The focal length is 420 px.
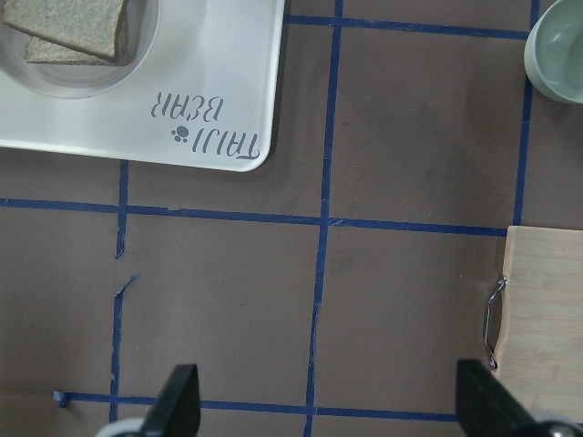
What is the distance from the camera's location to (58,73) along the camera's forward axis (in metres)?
0.500

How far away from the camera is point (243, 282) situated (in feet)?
1.706

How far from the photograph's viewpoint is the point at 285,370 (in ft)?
1.733

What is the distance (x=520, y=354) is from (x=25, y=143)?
2.140 feet

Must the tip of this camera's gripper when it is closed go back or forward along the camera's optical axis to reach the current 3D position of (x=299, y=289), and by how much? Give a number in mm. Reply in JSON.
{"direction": "forward", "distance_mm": 363}

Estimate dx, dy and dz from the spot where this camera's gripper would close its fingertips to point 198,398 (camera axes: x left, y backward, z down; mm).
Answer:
(45, 13, 4)

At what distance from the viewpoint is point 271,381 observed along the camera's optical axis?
0.528 metres

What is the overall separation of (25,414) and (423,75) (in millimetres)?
647

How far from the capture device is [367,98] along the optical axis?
0.510 metres

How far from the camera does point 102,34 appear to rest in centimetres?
44.7

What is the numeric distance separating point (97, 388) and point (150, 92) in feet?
1.211

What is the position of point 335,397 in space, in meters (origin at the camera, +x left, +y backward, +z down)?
(-0.049, -0.531, 0.230)

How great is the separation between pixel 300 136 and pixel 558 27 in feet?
1.076

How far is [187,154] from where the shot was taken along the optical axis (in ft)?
1.667

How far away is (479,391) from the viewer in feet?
0.417

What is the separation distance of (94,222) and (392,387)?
1.383ft

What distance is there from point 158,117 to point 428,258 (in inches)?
14.64

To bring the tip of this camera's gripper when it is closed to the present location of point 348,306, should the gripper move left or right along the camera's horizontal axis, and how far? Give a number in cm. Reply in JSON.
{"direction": "right", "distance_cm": 5.3}

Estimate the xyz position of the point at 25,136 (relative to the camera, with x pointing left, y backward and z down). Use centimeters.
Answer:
(32.7, -50.4, -9.6)

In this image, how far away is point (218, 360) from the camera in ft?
1.719

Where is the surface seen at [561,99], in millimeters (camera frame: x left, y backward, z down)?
(-303, -480, -133)

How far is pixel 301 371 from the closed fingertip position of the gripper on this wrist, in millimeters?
393
